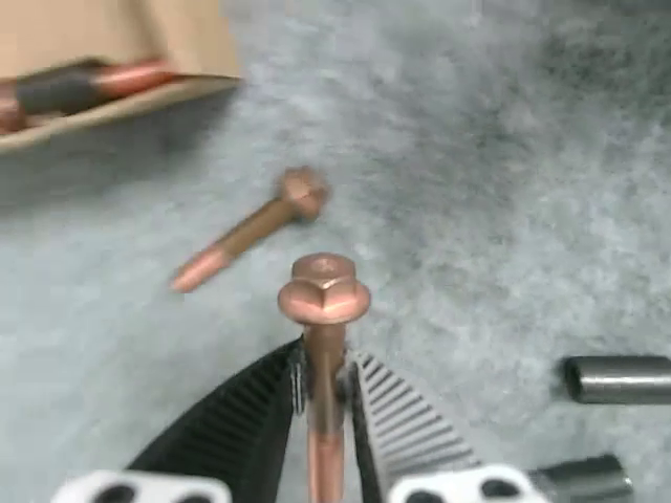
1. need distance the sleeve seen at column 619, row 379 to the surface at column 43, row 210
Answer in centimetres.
approximately 24.1 cm
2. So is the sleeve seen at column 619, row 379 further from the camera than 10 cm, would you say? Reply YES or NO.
YES
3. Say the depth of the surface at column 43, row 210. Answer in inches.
approximately 7.8 in
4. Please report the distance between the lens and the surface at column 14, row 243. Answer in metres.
approximately 0.208 m
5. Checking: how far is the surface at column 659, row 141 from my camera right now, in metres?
approximately 0.149 m
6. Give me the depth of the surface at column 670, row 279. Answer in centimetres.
approximately 16.7 cm
